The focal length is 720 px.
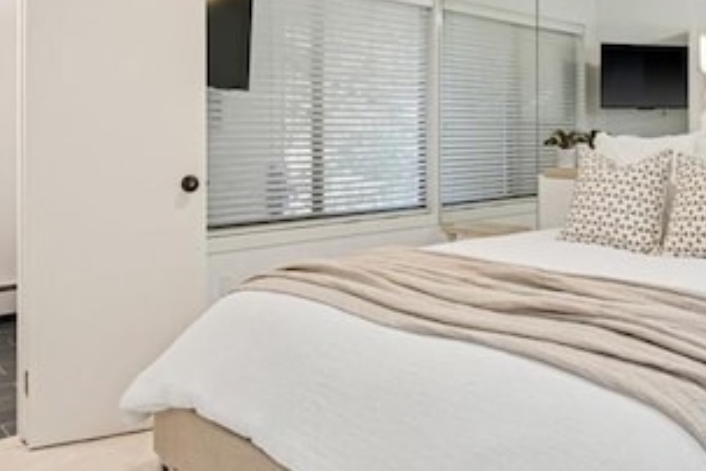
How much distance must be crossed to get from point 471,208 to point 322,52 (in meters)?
1.43

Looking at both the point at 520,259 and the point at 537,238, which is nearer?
the point at 520,259

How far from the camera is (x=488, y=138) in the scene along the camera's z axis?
458 cm

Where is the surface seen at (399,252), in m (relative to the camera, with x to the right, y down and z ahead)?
(0.17, 0.05, 2.57)

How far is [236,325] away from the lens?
7.18 feet

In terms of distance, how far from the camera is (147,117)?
294cm

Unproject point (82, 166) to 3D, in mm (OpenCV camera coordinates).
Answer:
(-1041, -279, 2838)

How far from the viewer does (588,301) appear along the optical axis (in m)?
1.77

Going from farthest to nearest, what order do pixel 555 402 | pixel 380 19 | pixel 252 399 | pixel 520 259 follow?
pixel 380 19
pixel 520 259
pixel 252 399
pixel 555 402

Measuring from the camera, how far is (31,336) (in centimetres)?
285

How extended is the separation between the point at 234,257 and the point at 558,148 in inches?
76.0

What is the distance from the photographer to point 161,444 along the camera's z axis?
7.92ft

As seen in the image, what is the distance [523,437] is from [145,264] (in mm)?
2027

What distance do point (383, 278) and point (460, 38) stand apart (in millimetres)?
2875

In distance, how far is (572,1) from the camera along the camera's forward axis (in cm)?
388

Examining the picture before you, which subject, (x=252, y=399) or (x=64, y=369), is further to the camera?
(x=64, y=369)

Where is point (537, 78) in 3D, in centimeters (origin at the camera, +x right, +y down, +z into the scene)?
(111, -95, 417)

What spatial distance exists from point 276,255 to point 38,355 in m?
1.48

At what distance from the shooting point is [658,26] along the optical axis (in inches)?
137

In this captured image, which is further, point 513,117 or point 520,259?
point 513,117

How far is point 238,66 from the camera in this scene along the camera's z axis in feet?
11.8

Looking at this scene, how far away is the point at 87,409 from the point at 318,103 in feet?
6.87

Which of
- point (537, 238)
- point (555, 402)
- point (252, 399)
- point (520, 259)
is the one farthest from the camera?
point (537, 238)
